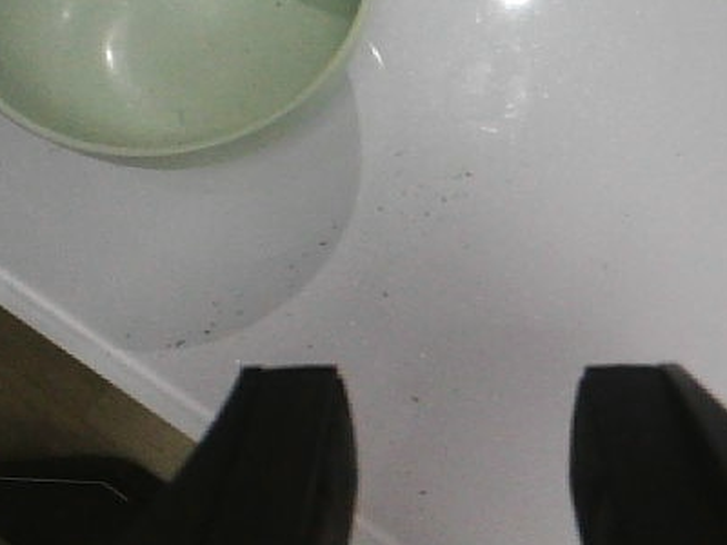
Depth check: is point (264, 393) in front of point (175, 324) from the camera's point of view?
yes

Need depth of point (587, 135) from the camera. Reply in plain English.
The distance between the camera and point (587, 135) comes out to 0.322 metres.

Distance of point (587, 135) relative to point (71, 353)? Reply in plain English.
The vector from point (71, 353) to point (587, 135) has a length of 0.196 metres.

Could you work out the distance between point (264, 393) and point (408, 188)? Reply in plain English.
Point (264, 393) and point (408, 188) sit about 0.220 metres from each other.

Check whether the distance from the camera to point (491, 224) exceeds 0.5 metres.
no

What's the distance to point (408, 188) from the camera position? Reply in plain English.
Relative to the camera, point (408, 188) sits at a depth of 0.321 metres.

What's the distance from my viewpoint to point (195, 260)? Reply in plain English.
Point (195, 260) is at a depth of 0.319 metres.

